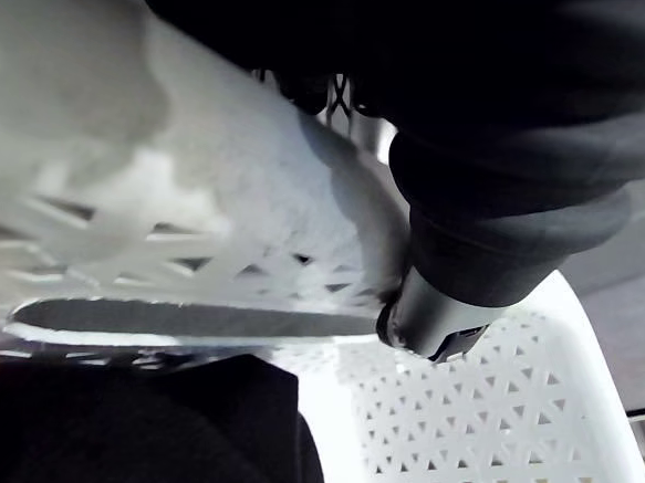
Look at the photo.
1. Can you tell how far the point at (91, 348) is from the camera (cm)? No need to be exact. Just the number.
9
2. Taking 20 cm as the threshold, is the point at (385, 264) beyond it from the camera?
No.
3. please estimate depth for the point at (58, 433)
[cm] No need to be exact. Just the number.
9
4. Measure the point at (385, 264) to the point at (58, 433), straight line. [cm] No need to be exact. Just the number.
10
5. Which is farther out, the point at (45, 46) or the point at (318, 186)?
point at (318, 186)
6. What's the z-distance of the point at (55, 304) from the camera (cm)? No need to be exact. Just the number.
7
